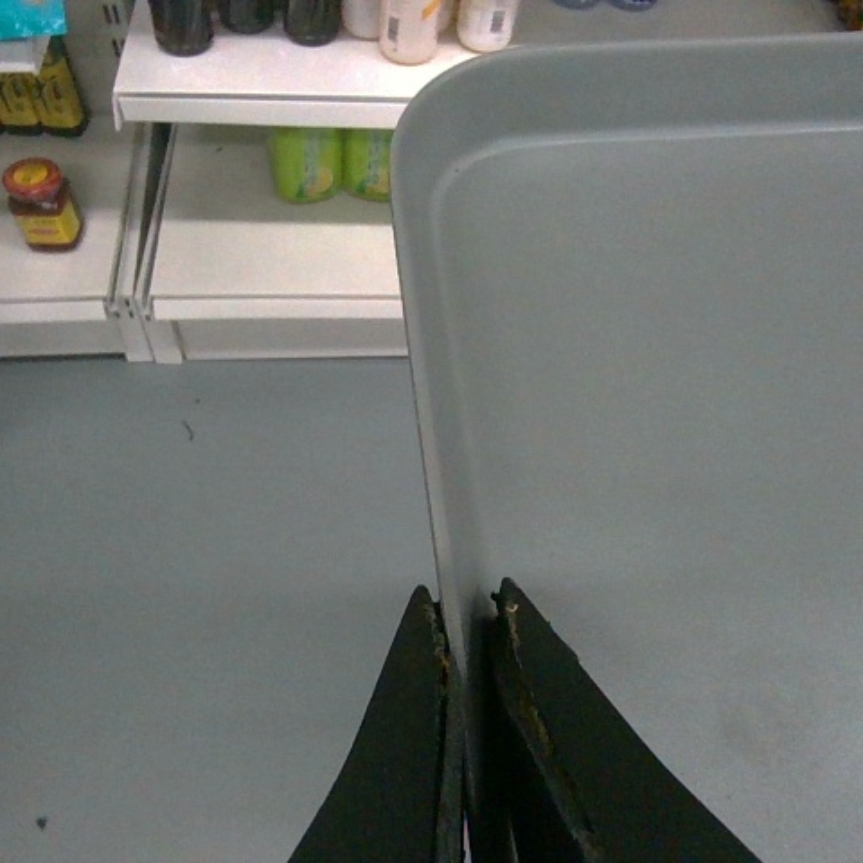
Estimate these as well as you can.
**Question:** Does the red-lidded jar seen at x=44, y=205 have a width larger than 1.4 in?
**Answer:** Yep

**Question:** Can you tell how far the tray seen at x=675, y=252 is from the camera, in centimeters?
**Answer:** 14.1 cm

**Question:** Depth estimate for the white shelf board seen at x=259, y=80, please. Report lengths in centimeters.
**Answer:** 81.6 cm

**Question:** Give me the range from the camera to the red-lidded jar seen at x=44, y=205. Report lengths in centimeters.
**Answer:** 94.0 cm

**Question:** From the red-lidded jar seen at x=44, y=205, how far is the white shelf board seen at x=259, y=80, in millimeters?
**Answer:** 343 mm

